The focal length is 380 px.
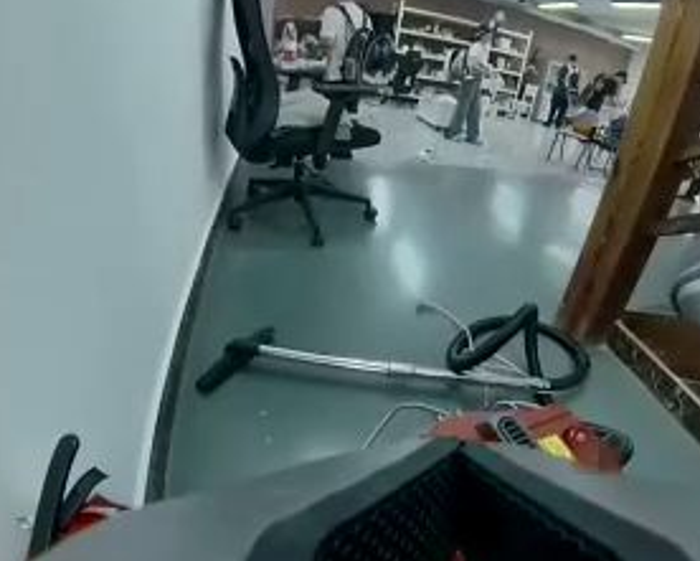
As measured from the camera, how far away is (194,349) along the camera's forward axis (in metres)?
1.084

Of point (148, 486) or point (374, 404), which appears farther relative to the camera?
point (374, 404)

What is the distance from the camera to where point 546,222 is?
2.096 metres

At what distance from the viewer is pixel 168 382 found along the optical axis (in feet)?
2.878

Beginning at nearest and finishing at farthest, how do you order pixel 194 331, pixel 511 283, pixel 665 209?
1. pixel 665 209
2. pixel 194 331
3. pixel 511 283

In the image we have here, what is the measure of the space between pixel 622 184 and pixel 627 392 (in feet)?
2.119

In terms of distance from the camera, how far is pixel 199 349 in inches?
42.66

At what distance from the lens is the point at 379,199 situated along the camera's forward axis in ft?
6.943

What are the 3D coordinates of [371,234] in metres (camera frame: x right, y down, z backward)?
(0.094, -0.207, -1.737)

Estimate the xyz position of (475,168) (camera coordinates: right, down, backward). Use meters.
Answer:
(1.011, -0.933, -2.959)

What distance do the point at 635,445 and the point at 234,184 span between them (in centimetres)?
201.2

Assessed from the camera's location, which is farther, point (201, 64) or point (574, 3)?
point (574, 3)

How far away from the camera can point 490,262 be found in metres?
1.616

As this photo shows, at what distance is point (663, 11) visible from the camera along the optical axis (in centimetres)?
62.0

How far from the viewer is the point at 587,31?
4340 millimetres

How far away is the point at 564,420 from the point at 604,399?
0.737 meters

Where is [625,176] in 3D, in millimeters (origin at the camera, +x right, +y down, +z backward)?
(740, -288, -844)

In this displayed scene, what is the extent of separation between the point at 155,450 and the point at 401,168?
234.7 cm

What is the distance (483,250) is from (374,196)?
0.718 meters

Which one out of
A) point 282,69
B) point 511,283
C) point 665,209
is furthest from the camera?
point 282,69

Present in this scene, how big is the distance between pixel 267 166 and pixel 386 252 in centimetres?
88.8

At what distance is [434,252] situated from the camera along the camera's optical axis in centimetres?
165.2

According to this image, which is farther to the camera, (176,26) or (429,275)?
(429,275)
